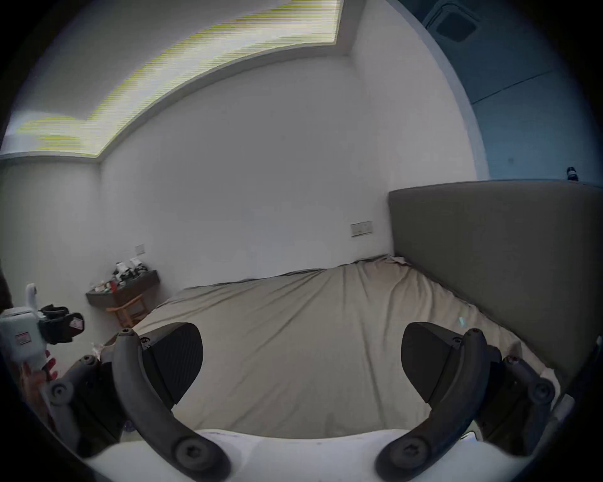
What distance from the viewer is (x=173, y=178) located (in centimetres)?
127.3

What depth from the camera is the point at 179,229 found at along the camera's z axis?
136.3cm

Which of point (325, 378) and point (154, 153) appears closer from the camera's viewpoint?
point (325, 378)

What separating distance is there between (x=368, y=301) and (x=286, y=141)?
1.219 meters

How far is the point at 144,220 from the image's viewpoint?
1348mm

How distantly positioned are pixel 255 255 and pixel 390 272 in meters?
1.010

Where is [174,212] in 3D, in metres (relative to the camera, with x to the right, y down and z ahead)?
(-1.147, -0.260, 1.334)

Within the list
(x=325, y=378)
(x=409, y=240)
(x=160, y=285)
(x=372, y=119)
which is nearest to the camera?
(x=325, y=378)

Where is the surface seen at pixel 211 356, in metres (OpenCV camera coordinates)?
(-0.385, 0.490, 0.598)

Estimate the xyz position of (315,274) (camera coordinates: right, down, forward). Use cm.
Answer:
(10.2, 24.8, 131.1)

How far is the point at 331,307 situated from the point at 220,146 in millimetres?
1417

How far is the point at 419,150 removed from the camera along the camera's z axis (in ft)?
2.648

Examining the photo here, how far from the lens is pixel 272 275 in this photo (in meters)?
1.428

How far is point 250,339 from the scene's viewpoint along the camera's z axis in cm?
69.6

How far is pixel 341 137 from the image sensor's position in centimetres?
120.3

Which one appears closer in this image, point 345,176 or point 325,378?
point 325,378

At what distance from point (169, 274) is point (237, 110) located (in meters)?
1.653

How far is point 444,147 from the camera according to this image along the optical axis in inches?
23.57

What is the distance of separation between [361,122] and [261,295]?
1.497 m

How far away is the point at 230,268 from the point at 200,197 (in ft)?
2.132

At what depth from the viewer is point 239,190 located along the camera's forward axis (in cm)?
129.9

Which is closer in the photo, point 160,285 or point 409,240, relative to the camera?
point 409,240

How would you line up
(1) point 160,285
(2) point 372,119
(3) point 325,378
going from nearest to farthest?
(3) point 325,378 → (2) point 372,119 → (1) point 160,285
